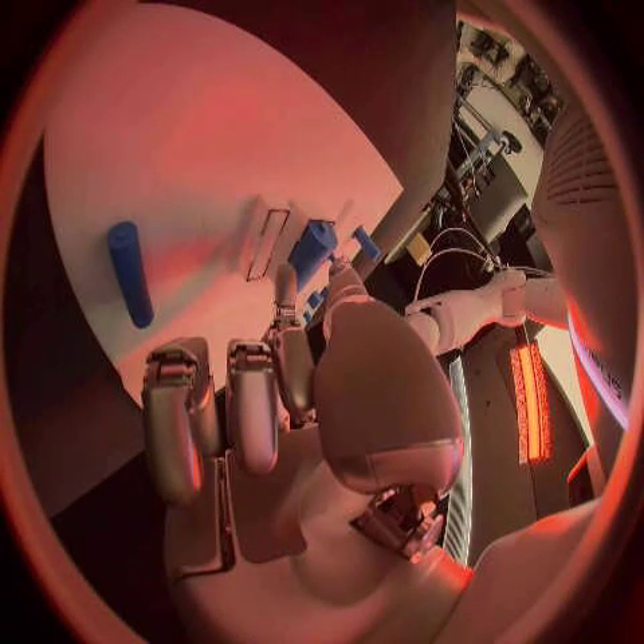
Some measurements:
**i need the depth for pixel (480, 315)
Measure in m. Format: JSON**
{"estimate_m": 0.326}

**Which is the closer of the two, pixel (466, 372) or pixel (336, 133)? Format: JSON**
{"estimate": "pixel (336, 133)"}

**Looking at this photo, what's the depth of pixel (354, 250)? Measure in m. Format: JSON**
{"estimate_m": 0.322}

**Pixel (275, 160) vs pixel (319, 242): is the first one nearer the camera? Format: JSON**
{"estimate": true}

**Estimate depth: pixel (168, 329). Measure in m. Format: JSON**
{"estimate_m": 0.116}

